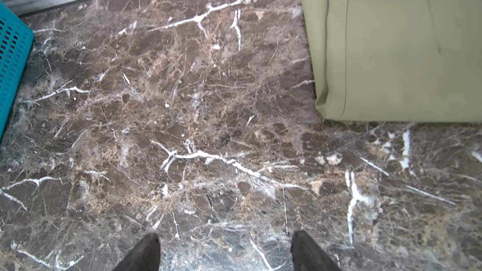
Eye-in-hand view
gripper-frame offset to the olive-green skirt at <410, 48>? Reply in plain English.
Using the gripper's own axes, the move from the fingertips to the olive-green skirt at <410, 48> is 19.7 cm right, 7.4 cm up and 15.4 cm forward.

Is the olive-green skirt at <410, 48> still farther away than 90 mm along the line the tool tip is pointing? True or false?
True

